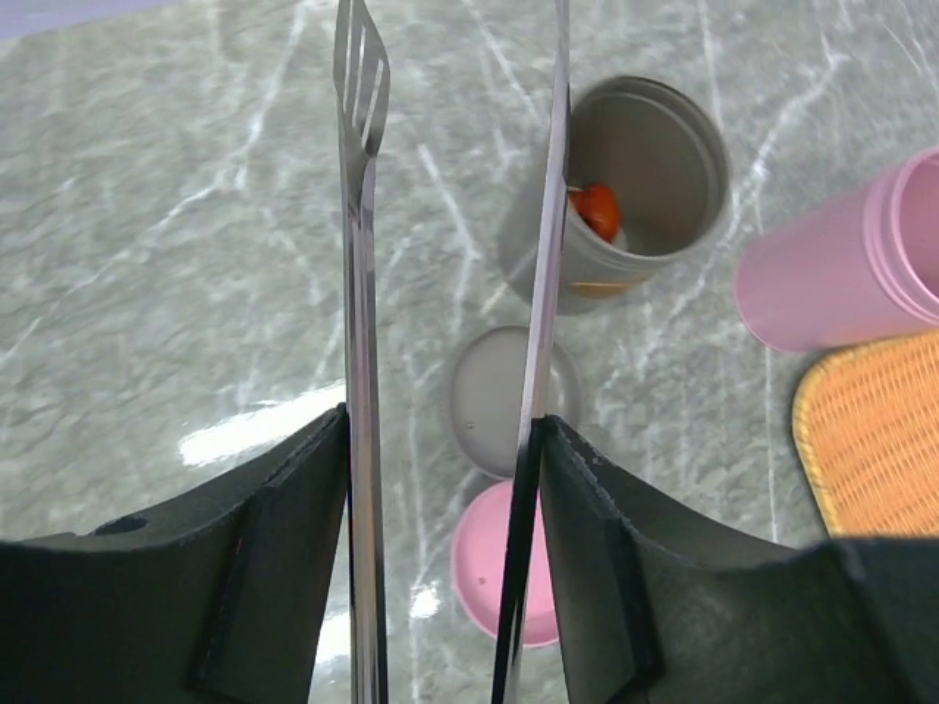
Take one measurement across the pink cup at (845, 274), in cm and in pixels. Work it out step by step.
Real span ~ 10.1 cm
Endpoints: (833, 200), (857, 342)
Span in pixels = sqrt((857 - 833)**2 + (342 - 200)**2) = 144 px
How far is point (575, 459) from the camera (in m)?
0.11
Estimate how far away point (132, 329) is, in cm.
41.0
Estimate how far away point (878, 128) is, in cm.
51.4
